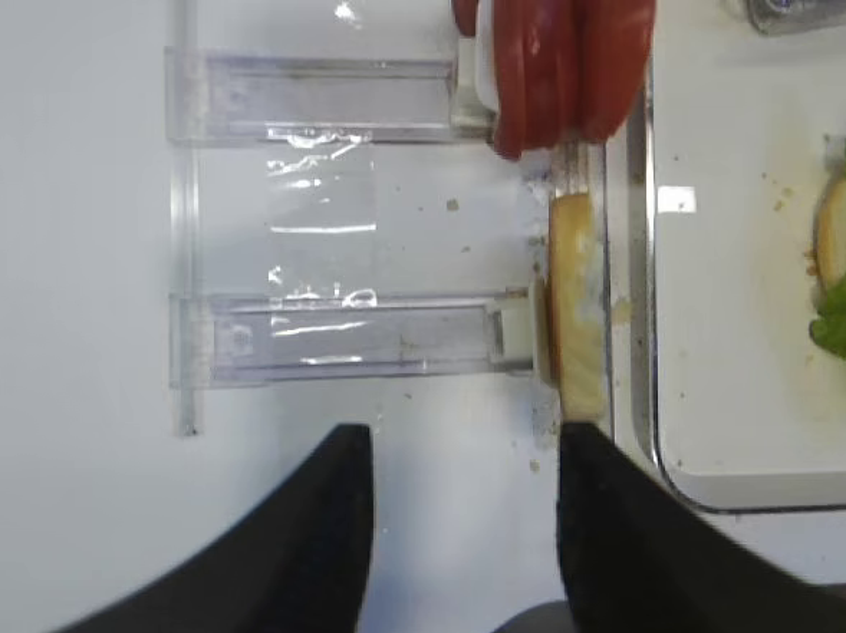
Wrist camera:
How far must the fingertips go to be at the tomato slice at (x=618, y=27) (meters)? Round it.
Approximately 0.18 meters.

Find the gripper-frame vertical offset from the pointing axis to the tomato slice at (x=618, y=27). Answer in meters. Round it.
Up by 0.07 meters.

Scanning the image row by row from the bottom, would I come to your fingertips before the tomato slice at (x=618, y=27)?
Yes.

